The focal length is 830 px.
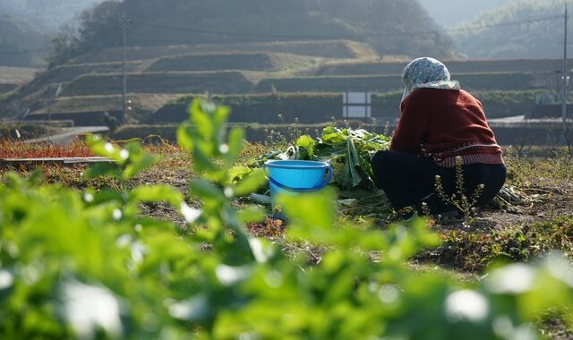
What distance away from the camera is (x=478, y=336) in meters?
0.71

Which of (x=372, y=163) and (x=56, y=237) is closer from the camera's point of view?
(x=56, y=237)

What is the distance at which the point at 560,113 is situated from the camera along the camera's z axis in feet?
153

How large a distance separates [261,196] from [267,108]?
48.5 m

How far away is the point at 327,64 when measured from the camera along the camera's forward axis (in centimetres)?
6869

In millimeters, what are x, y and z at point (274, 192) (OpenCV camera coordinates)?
(-77, 145, 5234)

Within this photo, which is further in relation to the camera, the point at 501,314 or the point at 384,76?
the point at 384,76

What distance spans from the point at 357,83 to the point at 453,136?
2212 inches

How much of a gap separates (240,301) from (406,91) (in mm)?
4458

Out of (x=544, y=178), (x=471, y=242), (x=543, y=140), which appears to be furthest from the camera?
(x=543, y=140)

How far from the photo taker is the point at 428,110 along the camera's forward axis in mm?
4945

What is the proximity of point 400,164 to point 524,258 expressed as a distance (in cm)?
151

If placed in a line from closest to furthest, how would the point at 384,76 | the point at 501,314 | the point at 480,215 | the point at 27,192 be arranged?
the point at 501,314
the point at 27,192
the point at 480,215
the point at 384,76

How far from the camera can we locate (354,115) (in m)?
50.6

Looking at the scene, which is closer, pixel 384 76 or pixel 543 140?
pixel 543 140

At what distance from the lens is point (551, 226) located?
13.3 feet

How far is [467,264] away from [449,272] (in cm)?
16

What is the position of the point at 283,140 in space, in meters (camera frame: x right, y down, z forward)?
(-0.03, -0.28, 7.76)

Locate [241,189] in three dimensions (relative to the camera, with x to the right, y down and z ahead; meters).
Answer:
(-0.07, 0.03, 1.20)

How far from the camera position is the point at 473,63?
64062mm

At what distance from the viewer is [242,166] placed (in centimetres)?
561

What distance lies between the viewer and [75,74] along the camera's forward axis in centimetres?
7362

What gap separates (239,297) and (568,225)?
139 inches
